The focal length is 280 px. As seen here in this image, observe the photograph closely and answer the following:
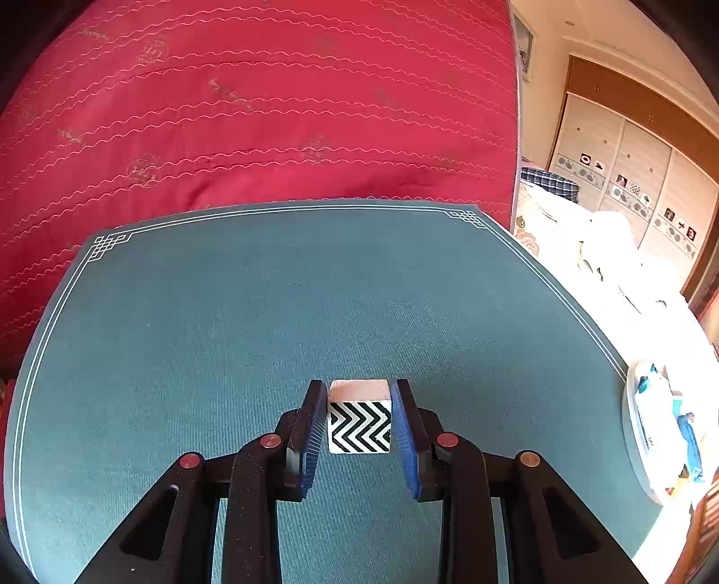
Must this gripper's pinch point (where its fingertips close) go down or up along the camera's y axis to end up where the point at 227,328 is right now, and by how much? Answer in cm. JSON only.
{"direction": "up", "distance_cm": 2.5}

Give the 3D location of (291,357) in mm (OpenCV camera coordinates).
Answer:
(-56, 33, 218)

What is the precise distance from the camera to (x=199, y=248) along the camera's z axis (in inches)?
12.00

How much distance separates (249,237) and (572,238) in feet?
3.682

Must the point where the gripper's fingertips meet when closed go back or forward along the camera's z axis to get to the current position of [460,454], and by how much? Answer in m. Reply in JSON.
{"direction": "back", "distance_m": 0.057}

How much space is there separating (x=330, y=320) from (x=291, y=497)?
0.625 feet

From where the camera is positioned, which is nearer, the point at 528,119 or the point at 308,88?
the point at 308,88

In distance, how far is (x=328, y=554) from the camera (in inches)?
4.67

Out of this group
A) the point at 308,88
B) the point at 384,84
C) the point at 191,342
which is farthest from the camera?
the point at 384,84

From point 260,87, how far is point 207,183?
0.651 feet

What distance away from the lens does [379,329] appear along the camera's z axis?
10.04 inches

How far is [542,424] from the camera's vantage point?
0.200 metres

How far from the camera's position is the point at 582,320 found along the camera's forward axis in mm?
326

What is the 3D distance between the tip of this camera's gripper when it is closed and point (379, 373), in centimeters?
9.2

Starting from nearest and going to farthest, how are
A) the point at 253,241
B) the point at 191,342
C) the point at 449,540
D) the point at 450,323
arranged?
1. the point at 449,540
2. the point at 191,342
3. the point at 450,323
4. the point at 253,241

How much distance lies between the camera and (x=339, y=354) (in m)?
0.227

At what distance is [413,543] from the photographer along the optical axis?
129 millimetres

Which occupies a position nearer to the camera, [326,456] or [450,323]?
[326,456]

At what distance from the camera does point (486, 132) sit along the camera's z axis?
0.567m

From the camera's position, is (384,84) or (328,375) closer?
(328,375)

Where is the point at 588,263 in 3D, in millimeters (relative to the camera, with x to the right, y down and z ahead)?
(863, -205, 783)

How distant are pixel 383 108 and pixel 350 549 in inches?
25.60

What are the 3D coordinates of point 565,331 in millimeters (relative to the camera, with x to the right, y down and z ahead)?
(274, 20, 301)

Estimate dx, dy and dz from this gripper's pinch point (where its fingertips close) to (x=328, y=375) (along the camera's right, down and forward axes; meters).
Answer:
(-0.025, 0.011, 0.082)

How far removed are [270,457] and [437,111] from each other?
0.688 meters

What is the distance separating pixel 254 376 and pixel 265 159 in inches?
15.75

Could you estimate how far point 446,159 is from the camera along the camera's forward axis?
556mm
